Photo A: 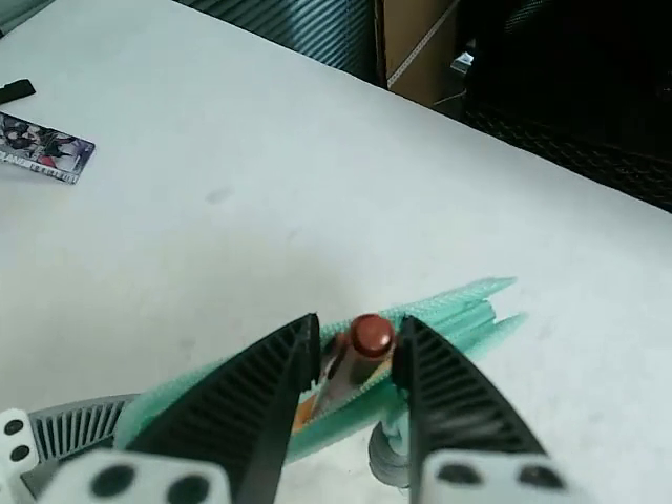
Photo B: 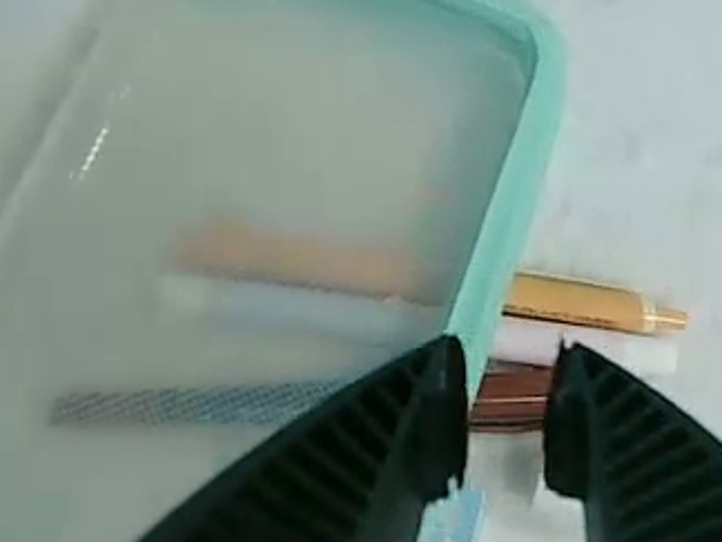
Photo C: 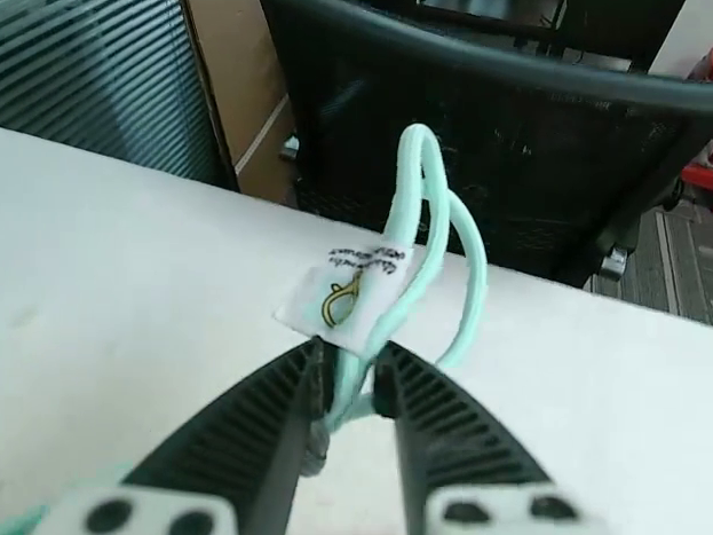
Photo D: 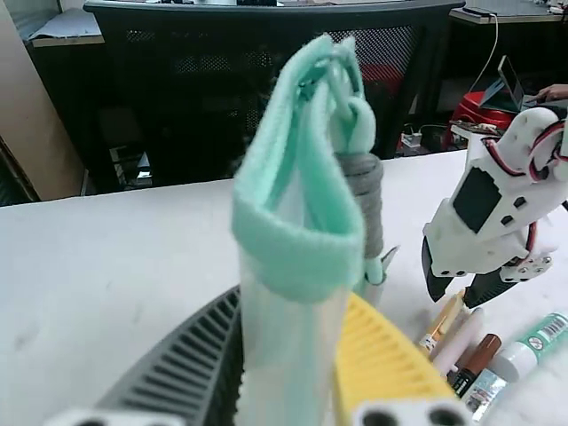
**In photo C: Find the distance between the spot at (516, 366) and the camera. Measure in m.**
Around 0.456m.

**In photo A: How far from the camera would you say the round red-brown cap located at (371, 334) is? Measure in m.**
Around 0.130m.

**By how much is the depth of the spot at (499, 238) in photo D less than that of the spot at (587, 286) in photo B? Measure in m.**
0.058m.

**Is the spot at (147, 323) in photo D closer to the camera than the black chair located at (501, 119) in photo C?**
Yes.

